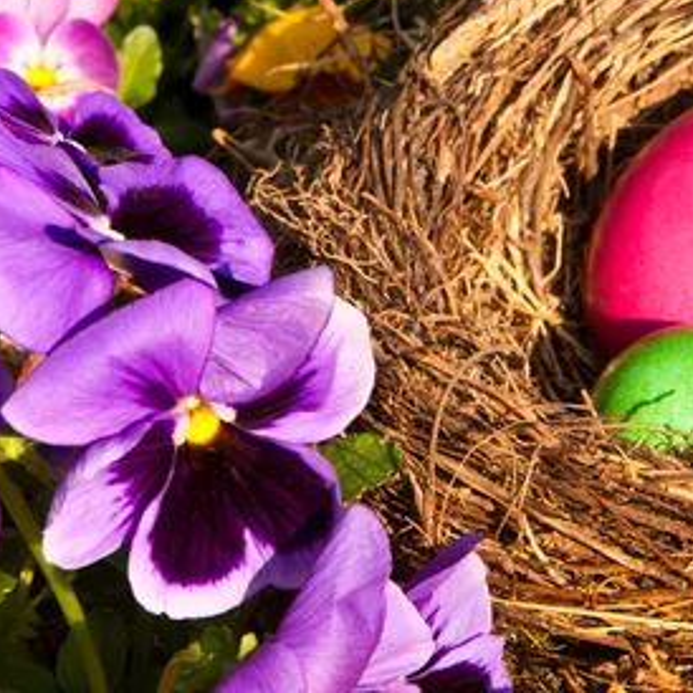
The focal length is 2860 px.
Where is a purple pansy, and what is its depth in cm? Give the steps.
Pixel: (201, 436)
Endpoints: (67, 567), (337, 299)
Apparent size = sqrt((337 - 67)^2 + (567 - 299)^2) = 380 px
Actual size ≈ 4.7 cm
Depth = focal length * actual size / apparent size = 2860 * 4.7 / 380 = 35.4 cm
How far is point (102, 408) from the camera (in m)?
0.34
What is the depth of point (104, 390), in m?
0.34
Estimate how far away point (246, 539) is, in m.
0.36
